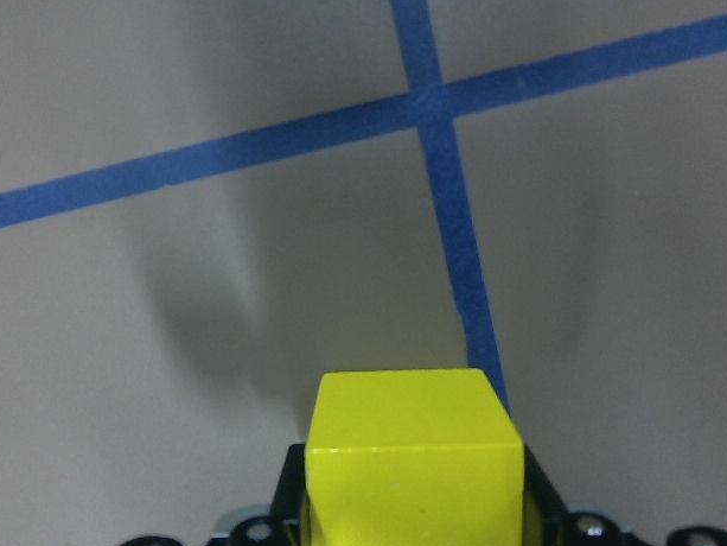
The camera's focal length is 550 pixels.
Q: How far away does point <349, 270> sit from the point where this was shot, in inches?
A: About 6.6 inches from the camera.
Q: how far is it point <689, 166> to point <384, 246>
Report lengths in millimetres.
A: Looks like 91 millimetres.
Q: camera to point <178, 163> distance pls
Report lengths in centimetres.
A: Somewhere near 16.2 centimetres.
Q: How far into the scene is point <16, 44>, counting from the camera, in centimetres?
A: 15.8 centimetres from the camera.
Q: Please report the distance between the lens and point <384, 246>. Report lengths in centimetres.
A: Point <384, 246> sits about 16.5 centimetres away.
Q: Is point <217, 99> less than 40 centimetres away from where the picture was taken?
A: yes
